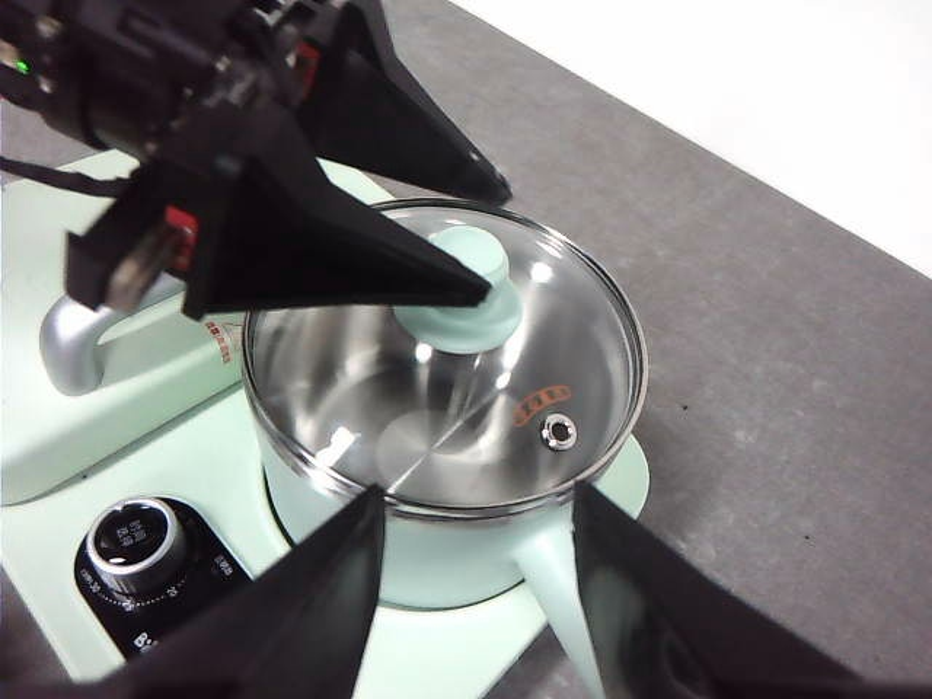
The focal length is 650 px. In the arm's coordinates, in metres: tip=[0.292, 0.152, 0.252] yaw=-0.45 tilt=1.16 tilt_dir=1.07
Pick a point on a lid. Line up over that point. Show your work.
Lid: at (428, 436)
Going straight down, the gripper lands: below the picture
Offset right in the picture ≈ -0.007 m
Offset up in the picture ≈ 0.124 m
Picture right, in the arm's axes = (cos(yaw), sin(yaw)) = (cos(-0.45), sin(-0.45)) = (0.900, -0.435)
Picture up, in the arm's axes = (-sin(yaw), cos(yaw)) = (0.435, 0.900)
Move = offset right × picture right + offset up × picture up = -0.007 × (0.900, -0.435) + 0.124 × (0.435, 0.900) = (0.048, 0.115) m
Goal = tip + move = (0.292, 0.152) + (0.048, 0.115) = (0.340, 0.267) m
Distance to move = √(0.048² + 0.115²) = 0.125 m
Lined up before moving (within 0.02 m)? 0.125 ≥ 0.02, so no
